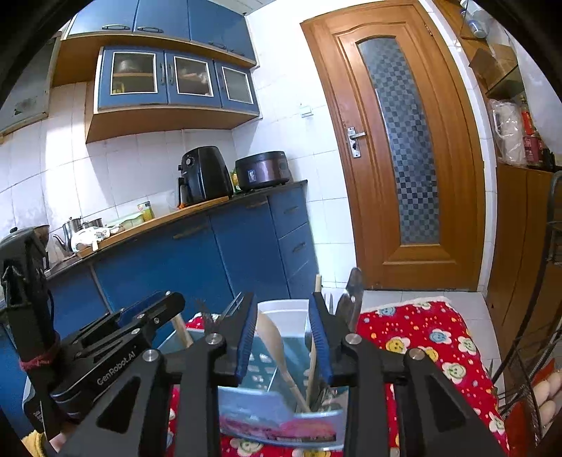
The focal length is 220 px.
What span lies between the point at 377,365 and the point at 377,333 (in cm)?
29.7

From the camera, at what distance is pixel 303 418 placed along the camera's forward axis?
0.129 metres

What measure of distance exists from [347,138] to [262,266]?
2.823ft

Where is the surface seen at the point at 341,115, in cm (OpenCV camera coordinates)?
(34.6, -74.5, 105.6)

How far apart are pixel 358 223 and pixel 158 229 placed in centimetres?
108.4

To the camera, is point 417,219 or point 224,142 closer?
point 417,219

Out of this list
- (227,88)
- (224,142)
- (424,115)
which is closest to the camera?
(424,115)

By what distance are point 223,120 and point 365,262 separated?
1.330 m

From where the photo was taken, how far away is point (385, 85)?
856 mm

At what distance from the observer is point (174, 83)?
0.754 m

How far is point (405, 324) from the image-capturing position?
0.301m

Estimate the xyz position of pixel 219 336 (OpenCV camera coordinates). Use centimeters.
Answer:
(-2.4, 3.5, 7.4)

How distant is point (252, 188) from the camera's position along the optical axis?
1.198 meters

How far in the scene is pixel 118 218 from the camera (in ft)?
2.807

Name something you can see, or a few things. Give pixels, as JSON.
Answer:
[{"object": "wooden chopstick", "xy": [313, 366]}, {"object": "wooden spoon", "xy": [270, 338]}]

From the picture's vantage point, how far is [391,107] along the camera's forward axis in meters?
0.900

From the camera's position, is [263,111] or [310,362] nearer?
[310,362]

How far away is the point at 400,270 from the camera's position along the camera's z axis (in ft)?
3.957
